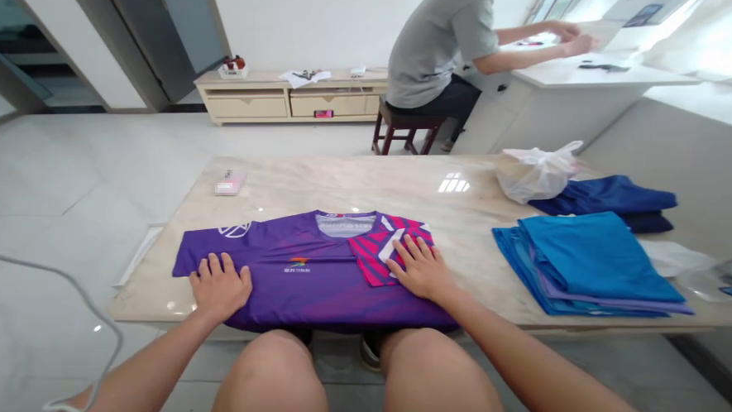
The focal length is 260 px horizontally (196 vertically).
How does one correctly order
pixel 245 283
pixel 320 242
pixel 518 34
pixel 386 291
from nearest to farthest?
pixel 245 283 → pixel 386 291 → pixel 320 242 → pixel 518 34

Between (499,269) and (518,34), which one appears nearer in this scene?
(499,269)

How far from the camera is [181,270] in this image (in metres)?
0.51

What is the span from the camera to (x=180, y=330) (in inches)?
12.01

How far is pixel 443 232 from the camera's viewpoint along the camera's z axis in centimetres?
68.7

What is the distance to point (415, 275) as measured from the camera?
0.54 metres

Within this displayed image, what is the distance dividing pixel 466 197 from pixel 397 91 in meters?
0.79

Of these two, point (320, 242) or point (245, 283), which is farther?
point (320, 242)

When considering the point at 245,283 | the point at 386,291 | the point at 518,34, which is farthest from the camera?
the point at 518,34

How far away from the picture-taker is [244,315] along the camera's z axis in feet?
1.52

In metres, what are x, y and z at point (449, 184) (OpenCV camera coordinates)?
(0.247, -0.091, 0.854)

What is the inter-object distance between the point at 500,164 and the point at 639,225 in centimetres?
36.5

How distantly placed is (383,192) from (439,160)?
33.5cm

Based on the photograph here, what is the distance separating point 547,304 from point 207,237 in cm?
74.6

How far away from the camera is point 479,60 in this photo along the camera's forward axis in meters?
0.98

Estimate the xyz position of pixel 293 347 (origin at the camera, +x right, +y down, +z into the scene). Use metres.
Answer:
(-0.089, 0.227, 0.306)

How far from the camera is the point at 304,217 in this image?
0.67 meters

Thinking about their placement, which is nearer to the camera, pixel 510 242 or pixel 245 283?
pixel 245 283

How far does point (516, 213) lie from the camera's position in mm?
781

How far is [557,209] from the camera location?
77.0 cm

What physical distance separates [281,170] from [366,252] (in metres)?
0.48

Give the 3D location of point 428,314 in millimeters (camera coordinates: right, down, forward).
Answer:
(112, 273, 523)

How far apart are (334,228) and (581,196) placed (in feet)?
2.13
